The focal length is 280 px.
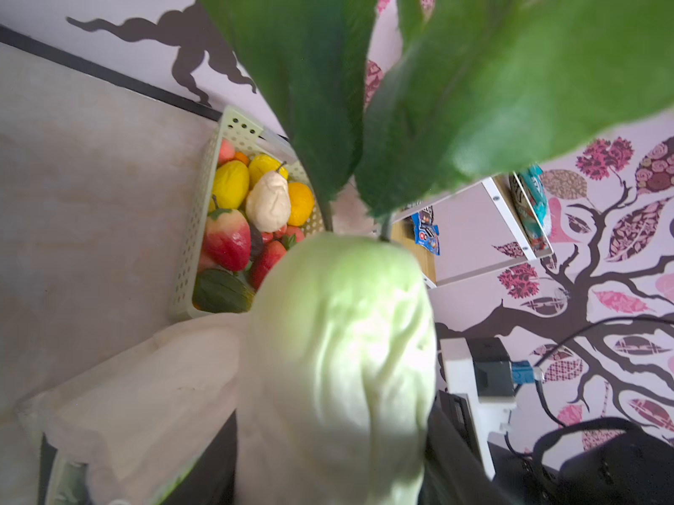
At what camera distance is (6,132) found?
0.274m

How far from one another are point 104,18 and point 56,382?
0.394 meters

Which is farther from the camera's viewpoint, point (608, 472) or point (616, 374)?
point (616, 374)

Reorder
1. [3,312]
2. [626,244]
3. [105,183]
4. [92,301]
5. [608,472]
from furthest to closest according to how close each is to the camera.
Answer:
[626,244], [105,183], [92,301], [3,312], [608,472]

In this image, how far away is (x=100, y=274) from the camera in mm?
302

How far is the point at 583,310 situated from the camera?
611mm

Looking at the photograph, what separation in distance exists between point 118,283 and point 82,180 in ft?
0.386

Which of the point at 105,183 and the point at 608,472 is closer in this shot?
the point at 608,472

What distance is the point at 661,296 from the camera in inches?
21.30

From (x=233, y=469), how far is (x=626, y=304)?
2.559ft

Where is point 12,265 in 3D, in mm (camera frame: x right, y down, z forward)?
(-301, 11, 255)

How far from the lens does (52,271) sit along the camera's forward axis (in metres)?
0.274

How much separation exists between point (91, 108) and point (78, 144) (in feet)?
0.175

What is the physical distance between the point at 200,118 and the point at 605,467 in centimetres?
58.5

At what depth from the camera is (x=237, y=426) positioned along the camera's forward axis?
0.068 m

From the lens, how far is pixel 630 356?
568 millimetres

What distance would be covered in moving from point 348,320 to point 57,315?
1.136 feet

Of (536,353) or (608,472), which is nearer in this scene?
(608,472)

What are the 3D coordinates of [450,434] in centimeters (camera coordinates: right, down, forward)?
(2.7, 4.1, 7.1)

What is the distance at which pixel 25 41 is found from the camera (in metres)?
0.312

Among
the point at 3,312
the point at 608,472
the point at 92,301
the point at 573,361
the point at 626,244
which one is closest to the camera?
the point at 608,472

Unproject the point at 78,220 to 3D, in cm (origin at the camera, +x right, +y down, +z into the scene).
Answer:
(-28.2, -3.3, 30.0)

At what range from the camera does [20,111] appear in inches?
11.25
